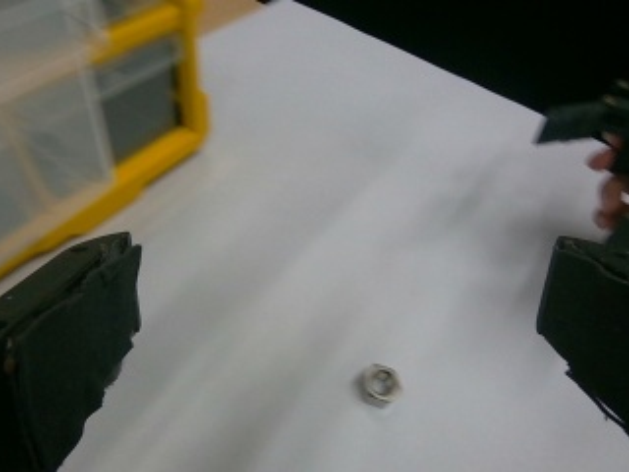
Subtracting the depth of pixel 352,374 from that of pixel 238,209 gives 2.5 inches.
The distance from the yellow organizer at 152,156 to the small metal hex nut at 380,384 is 8.8 inches.
The yellow organizer at 152,156 has a depth from the camera of 12.2 inches.
Taking depth into account, pixel 344,297 and pixel 514,56 are 19.0 inches apart.
Comparing the small metal hex nut at 380,384 with pixel 514,56, the object at greater depth is pixel 514,56.
